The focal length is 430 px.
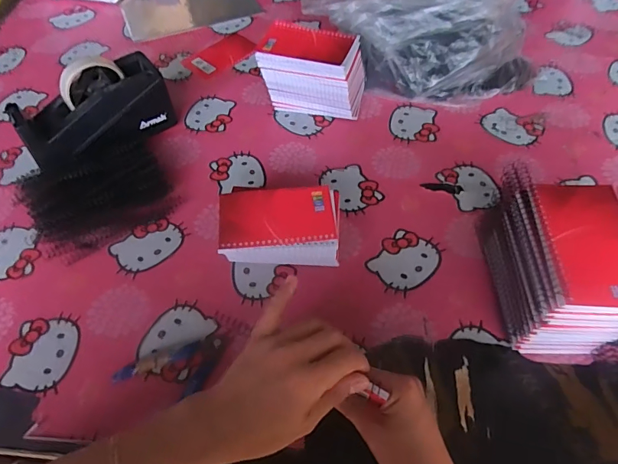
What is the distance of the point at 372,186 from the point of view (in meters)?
0.590

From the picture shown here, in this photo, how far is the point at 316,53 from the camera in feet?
1.979

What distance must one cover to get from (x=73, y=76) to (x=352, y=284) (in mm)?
466

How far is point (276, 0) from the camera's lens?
90.4 cm

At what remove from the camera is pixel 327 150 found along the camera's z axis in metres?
0.638

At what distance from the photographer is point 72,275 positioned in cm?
51.6

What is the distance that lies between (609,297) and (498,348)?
0.432 feet

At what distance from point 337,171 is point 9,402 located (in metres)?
0.465

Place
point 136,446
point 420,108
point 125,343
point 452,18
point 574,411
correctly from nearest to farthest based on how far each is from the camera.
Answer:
point 136,446 → point 574,411 → point 125,343 → point 452,18 → point 420,108

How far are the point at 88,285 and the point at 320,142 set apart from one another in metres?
0.371

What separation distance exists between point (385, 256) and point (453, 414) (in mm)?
189

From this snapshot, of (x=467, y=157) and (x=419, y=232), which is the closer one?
(x=419, y=232)

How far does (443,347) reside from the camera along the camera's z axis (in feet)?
1.499

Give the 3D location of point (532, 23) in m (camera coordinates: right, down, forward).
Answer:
(0.431, -0.402, 0.824)

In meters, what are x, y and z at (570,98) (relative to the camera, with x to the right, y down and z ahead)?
(0.424, -0.217, 0.695)

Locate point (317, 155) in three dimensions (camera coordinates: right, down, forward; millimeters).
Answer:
(13, -112, 632)

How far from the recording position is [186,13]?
984mm

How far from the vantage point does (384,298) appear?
49.3 cm

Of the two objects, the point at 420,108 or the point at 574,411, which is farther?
the point at 420,108

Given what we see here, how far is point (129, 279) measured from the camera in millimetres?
515

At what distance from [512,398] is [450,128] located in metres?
0.398

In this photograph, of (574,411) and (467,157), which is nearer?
(574,411)

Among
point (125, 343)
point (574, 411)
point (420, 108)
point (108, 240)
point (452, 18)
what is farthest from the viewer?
point (420, 108)
